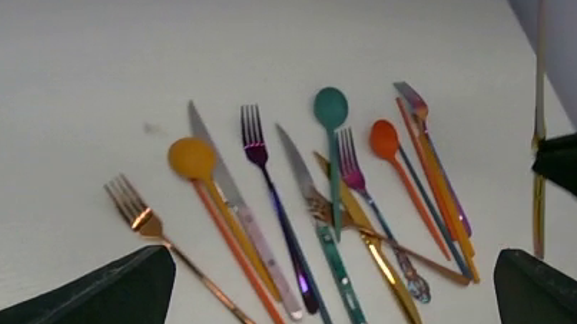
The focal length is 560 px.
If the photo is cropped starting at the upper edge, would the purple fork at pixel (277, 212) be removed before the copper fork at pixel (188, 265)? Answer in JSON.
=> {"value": "yes"}
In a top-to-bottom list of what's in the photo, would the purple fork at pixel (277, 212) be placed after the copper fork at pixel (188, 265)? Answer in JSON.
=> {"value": "no"}
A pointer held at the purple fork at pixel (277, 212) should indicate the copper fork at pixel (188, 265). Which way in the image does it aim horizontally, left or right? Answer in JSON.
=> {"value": "left"}
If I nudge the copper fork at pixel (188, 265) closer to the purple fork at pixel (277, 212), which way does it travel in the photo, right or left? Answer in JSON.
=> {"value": "right"}
